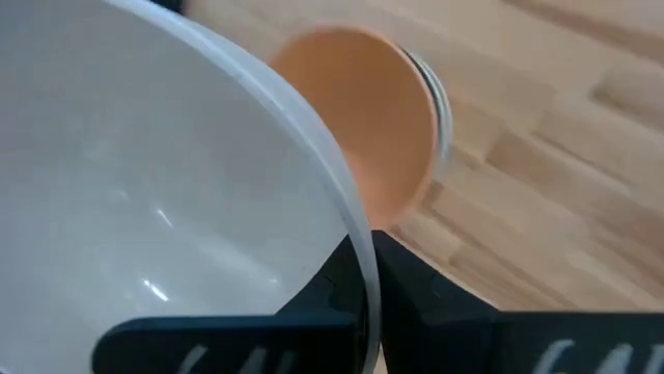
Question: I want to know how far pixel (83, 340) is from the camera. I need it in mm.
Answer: Around 137 millimeters.

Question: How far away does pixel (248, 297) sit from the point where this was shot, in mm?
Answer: Around 141 millimeters.

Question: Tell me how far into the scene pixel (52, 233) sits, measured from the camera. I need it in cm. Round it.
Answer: Around 14 centimeters.

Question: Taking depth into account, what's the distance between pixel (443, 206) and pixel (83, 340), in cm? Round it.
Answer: Around 35 centimeters.

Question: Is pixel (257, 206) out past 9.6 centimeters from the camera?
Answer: Yes.

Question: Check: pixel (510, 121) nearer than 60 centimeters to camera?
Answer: Yes.

